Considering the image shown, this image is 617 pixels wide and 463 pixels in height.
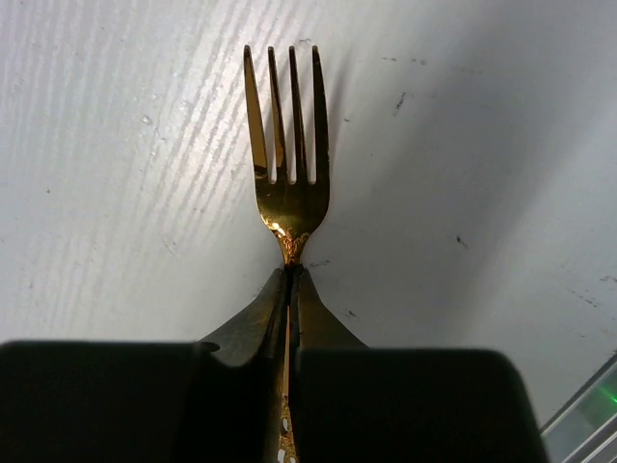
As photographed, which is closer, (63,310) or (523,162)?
(523,162)

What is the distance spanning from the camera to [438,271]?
0.466 ft

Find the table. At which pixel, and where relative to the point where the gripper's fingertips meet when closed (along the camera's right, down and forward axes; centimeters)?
(117,193), offset (-6.4, -3.3, -1.2)

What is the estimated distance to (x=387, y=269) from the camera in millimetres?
143

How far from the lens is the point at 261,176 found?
5.08 inches

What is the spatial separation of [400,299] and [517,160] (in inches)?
2.53

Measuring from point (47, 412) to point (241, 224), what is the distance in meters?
0.111

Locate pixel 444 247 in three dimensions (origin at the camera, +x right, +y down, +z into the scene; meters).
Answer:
(0.050, 0.004, 0.139)

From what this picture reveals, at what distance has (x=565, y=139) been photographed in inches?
4.86

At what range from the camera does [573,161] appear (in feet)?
0.413

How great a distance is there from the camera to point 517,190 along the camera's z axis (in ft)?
0.427

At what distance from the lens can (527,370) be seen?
0.512ft

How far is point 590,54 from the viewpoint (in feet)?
0.376

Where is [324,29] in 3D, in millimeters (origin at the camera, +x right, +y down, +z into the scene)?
(5, -64, 116)

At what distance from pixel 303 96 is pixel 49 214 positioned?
10.5 centimetres

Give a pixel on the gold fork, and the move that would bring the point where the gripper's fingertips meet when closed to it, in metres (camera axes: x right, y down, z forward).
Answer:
[287, 184], offset (-0.001, -0.035, -0.020)

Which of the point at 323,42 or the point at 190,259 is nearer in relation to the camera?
the point at 323,42
